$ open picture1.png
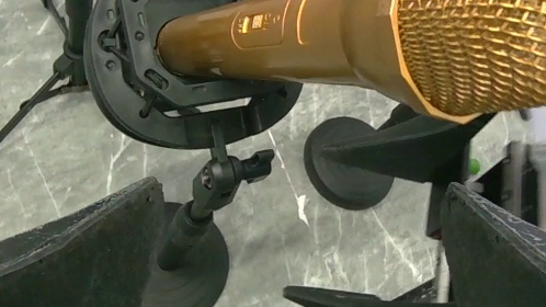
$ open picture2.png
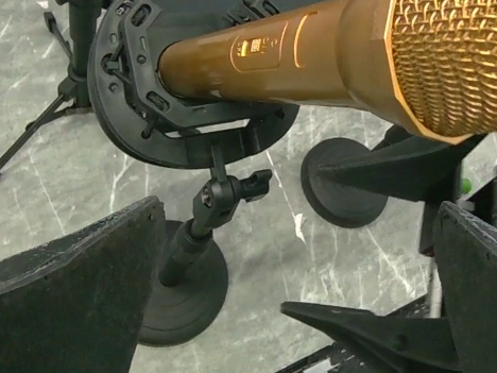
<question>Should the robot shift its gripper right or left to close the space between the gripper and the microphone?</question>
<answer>Right</answer>
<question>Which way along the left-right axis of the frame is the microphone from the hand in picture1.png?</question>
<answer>Right</answer>
